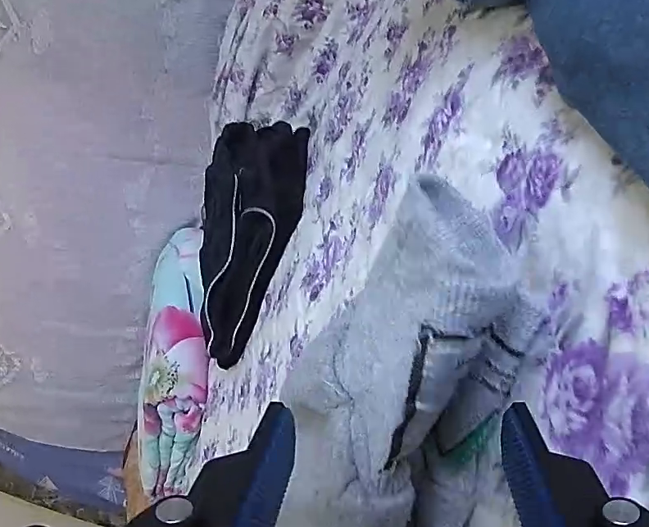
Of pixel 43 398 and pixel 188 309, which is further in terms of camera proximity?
pixel 43 398

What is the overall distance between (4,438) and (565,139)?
2100 millimetres

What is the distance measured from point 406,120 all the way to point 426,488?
9.23 inches

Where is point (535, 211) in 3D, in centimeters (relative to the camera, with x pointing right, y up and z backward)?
(7.3, 1.9, -16.5)

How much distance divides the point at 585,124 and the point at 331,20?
1.824ft

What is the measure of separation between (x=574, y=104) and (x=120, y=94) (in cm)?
90.2

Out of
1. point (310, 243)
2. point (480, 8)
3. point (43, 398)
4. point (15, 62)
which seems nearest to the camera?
point (480, 8)

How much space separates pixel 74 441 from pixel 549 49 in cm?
167.8

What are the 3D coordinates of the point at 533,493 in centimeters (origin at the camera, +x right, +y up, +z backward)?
(3.8, -4.3, -8.0)

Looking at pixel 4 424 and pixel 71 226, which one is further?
pixel 4 424

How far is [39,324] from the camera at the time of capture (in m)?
1.170

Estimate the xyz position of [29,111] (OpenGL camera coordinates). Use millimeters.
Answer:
(-616, 311, -880)

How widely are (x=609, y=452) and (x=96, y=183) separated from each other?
106.6 centimetres

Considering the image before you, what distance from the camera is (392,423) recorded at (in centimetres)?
14.6

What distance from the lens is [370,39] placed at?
48.5 cm

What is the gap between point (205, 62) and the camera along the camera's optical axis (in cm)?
83.2

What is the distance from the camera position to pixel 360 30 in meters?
0.535

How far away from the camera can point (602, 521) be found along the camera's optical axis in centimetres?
6.4

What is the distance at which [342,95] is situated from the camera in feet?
1.688

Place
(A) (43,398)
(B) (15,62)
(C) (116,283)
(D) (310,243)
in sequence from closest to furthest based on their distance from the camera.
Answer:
(D) (310,243)
(B) (15,62)
(C) (116,283)
(A) (43,398)

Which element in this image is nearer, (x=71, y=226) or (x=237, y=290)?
(x=237, y=290)

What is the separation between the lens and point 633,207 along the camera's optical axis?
4.69 inches

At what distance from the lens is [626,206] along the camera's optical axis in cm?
12.3
